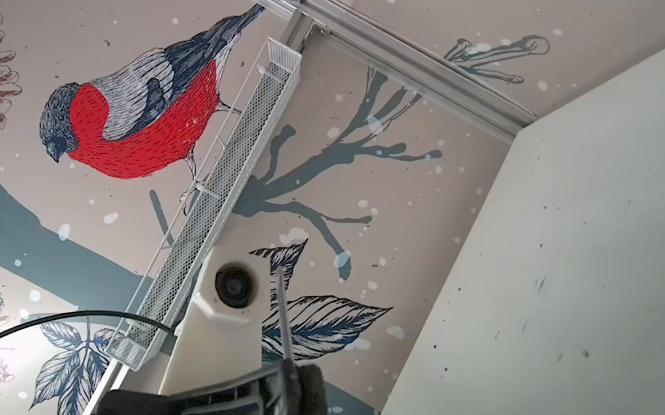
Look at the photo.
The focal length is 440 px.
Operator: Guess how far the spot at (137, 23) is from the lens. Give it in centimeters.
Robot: approximately 70.3 centimeters
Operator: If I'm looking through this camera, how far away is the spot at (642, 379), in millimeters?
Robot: approximately 255 millimeters
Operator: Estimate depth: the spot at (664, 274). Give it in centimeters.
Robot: approximately 28.3 centimeters
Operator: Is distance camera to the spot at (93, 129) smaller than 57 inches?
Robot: yes
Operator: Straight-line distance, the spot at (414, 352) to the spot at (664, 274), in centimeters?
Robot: approximately 36.4 centimeters
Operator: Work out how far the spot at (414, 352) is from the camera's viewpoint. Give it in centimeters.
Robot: approximately 60.4 centimeters
